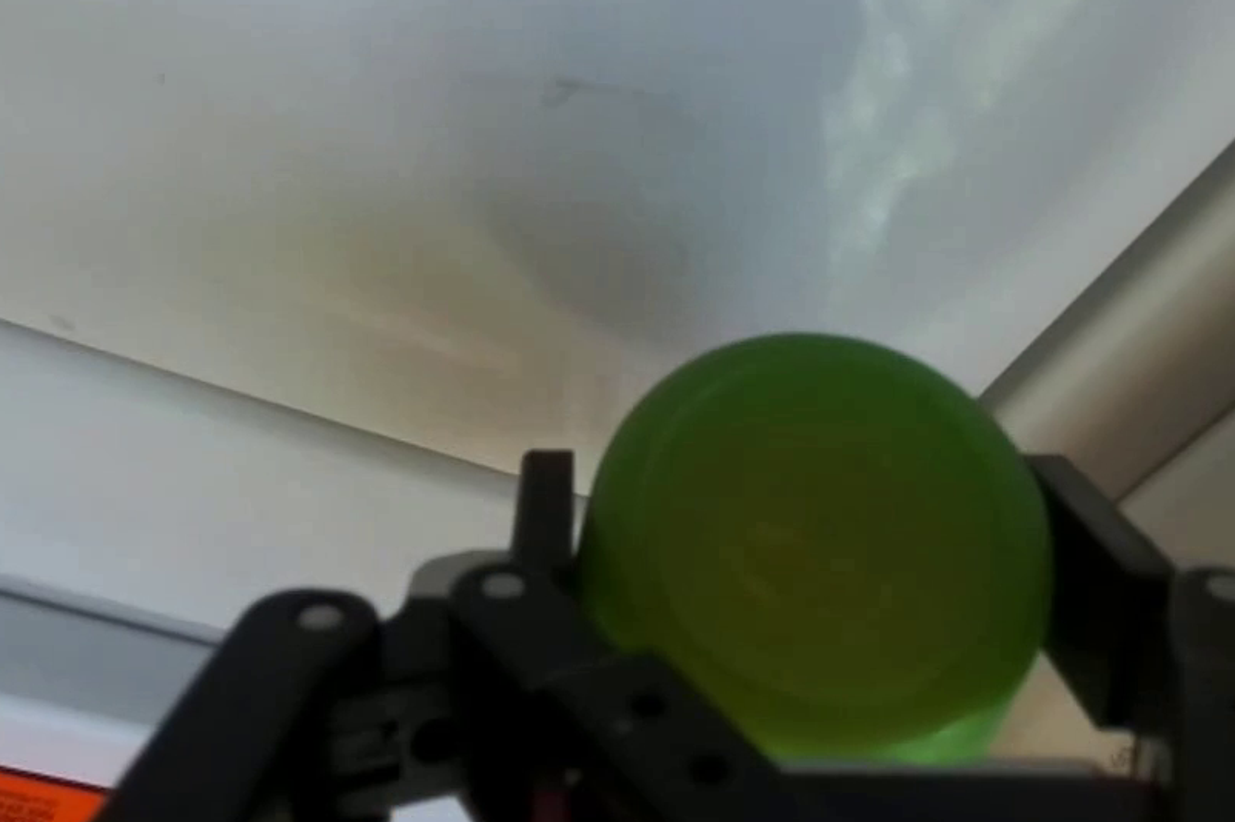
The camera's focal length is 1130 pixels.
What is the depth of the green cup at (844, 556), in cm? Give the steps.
Actual size ≈ 5.9 cm
Edge pixels: (637, 404), (1020, 687)
Apparent size = √((1020 − 637)² + (687 − 404)²) = 476 px
Depth = focal length × actual size ÷ apparent size = 1130 × 5.9 ÷ 476 = 14.0 cm
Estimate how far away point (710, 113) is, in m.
0.20
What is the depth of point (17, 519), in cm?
27.5
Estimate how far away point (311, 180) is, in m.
0.21
